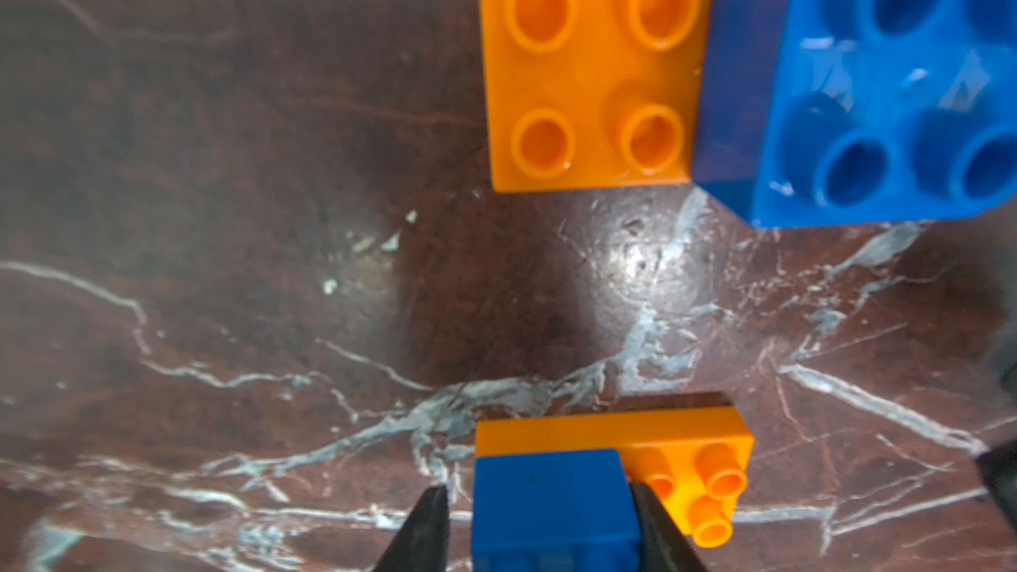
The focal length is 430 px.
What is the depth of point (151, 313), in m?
0.083
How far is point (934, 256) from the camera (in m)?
0.092
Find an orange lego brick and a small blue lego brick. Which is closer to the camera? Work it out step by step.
Orange lego brick: pixel (592, 9), depth ≈ 5.8 cm
Small blue lego brick: pixel (554, 521), depth ≈ 8.0 cm
Depths: 5.8 < 8.0
Closer to the camera: orange lego brick
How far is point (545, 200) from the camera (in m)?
0.080
